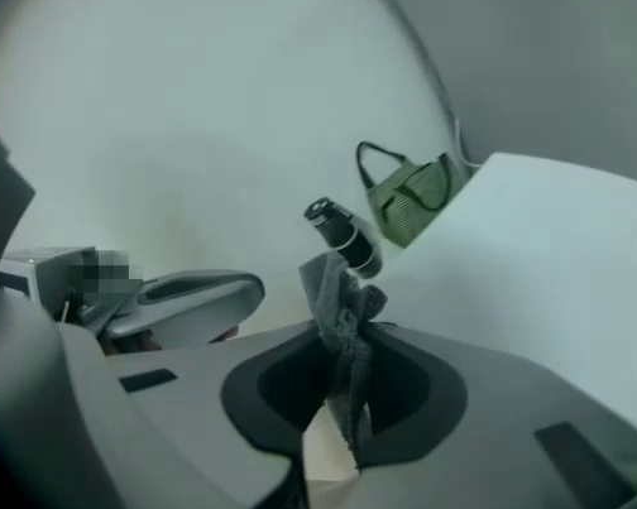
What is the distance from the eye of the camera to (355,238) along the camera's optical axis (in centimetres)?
42.9

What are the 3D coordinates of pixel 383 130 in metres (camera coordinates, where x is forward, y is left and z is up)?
(0.421, -0.168, 0.330)

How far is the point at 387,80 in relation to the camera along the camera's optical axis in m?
0.36

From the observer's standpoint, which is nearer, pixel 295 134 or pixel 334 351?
pixel 334 351

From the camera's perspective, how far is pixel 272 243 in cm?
48.7

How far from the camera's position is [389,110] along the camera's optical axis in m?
0.40

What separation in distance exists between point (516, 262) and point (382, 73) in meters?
0.55

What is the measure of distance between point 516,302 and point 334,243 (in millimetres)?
367

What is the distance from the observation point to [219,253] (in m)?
0.48

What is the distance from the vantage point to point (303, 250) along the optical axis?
507 millimetres

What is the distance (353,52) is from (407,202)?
420mm

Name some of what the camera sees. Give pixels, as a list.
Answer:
- cloth [343,308]

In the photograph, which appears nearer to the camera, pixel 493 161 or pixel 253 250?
pixel 493 161

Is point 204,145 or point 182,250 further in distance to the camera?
point 182,250

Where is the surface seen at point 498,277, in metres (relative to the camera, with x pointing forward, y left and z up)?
(0.103, -0.128, -0.022)

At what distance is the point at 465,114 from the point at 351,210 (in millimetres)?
404

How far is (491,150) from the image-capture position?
1.083 ft

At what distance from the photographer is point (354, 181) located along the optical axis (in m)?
0.47
